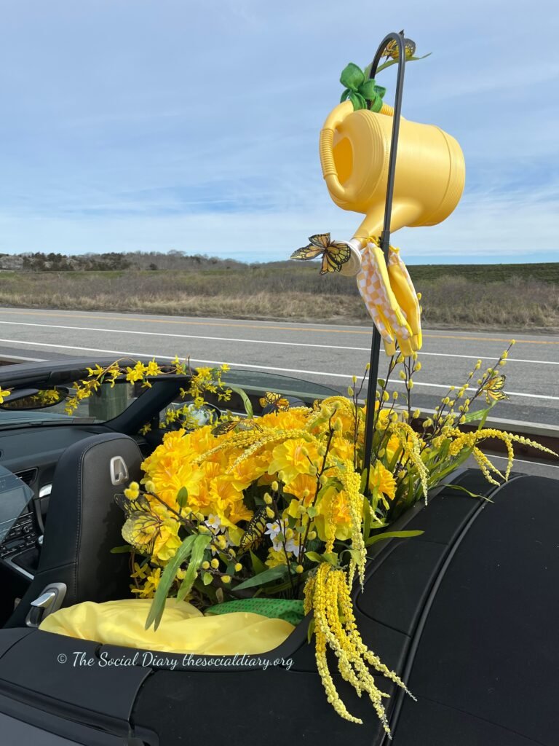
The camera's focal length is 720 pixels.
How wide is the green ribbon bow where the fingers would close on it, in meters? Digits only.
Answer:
0.11
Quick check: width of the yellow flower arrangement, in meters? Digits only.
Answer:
0.85
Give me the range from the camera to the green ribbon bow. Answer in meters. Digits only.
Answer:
1.52
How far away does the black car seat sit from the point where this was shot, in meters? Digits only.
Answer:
1.67
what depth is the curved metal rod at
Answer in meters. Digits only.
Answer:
1.45
